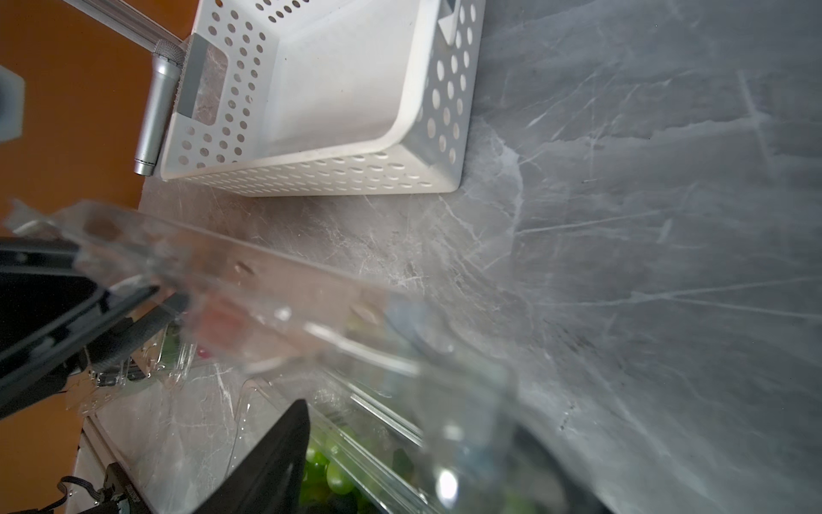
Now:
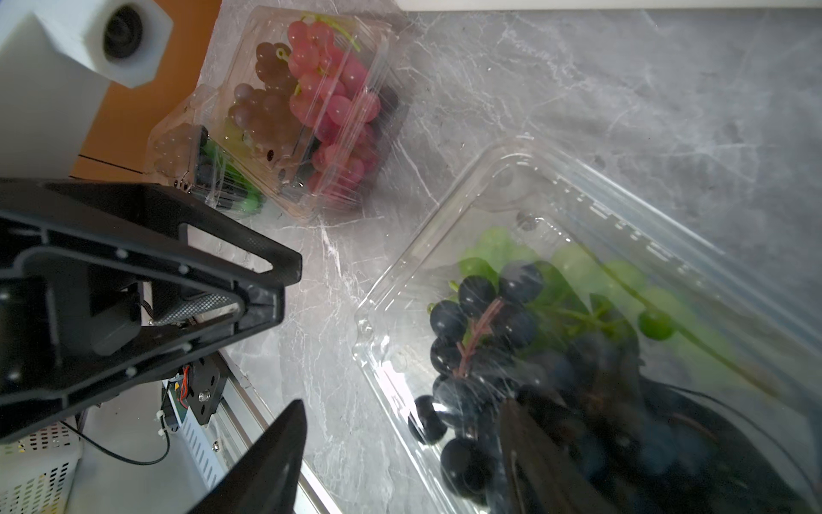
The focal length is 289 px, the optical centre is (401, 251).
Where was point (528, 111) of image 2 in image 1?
[320, 264]
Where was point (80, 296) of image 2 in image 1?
moved
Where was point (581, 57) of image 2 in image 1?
[340, 224]
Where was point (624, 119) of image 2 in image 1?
[365, 265]
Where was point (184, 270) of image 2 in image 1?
moved
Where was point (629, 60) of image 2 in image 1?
[362, 225]
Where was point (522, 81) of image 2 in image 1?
[315, 242]
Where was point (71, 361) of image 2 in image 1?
moved
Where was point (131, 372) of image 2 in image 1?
moved
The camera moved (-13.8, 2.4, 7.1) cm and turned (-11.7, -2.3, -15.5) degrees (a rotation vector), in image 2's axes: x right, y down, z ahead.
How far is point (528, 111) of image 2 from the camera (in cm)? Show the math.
Match in image 1: (320, 264)
Lens distortion: small, but non-square pixels can throw off triangulation
Depth ~ 18.7 cm
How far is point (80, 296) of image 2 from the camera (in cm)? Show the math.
Match in image 1: it moved, so can't triangulate
Depth ~ 8.9 cm
